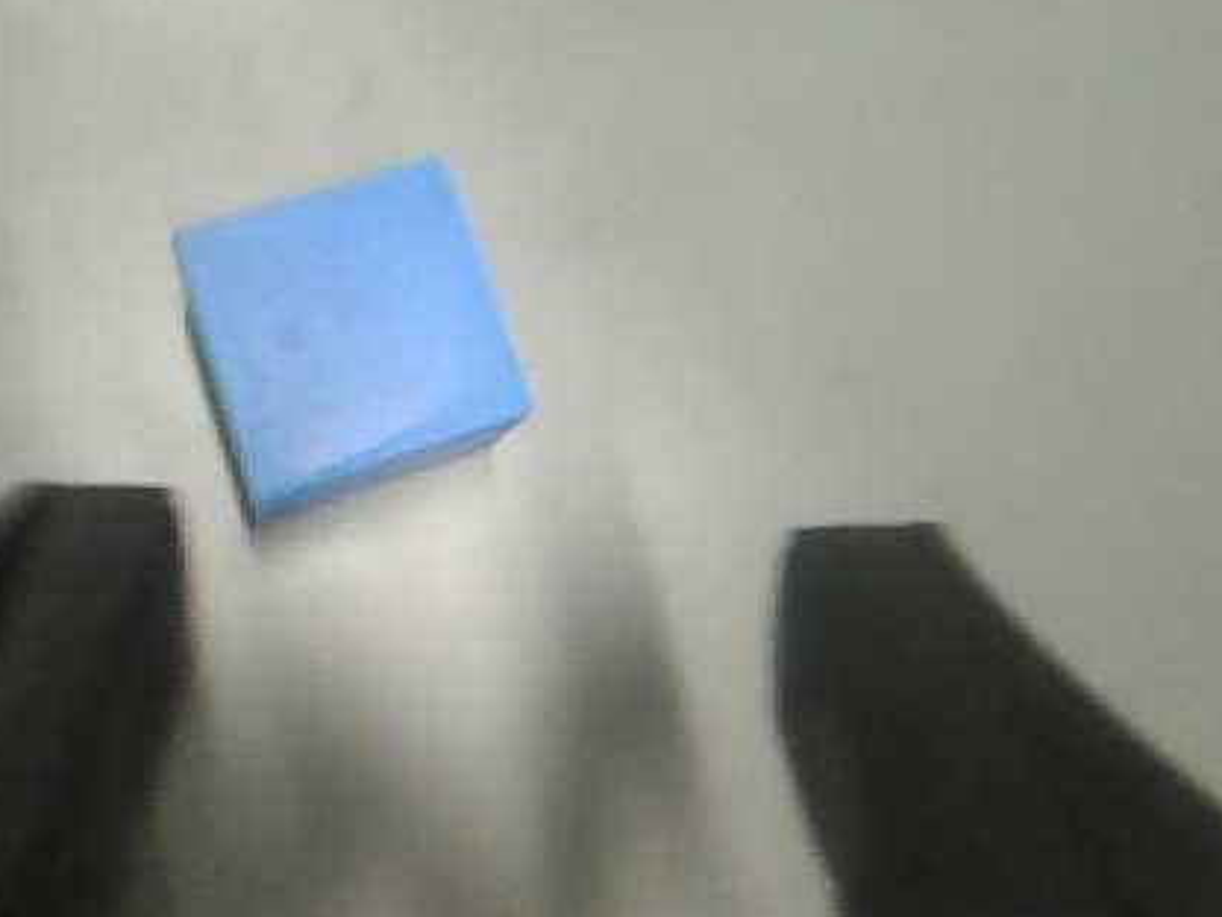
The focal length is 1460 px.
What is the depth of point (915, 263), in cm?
23.3
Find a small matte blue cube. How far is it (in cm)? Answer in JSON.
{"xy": [356, 357], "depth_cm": 17.6}
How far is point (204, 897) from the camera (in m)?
0.190
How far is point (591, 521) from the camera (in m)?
0.213
